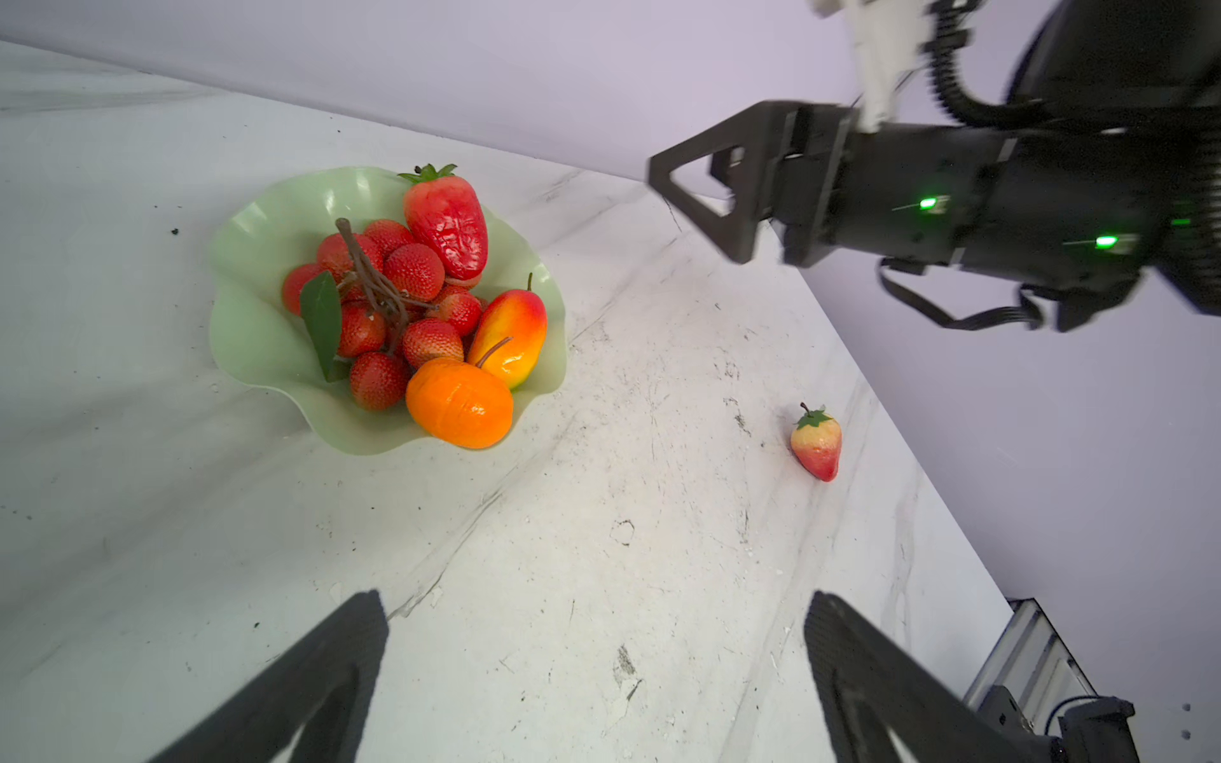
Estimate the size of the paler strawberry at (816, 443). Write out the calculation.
Actual span ≈ 6.7 cm
Edge pixels: (808, 472), (826, 413)
Apparent span = √((826 − 808)² + (472 − 413)²) = 62 px
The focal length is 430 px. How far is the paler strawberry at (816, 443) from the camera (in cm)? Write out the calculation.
Depth = focal length × actual span / apparent span = 430 × 6.7 / 62 = 46.5 cm
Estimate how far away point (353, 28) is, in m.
0.408
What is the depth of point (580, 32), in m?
0.487
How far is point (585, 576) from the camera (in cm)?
32.5
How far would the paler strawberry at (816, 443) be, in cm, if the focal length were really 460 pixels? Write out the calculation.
Depth = focal length × actual span / apparent span = 460 × 6.7 / 62 = 49.7 cm
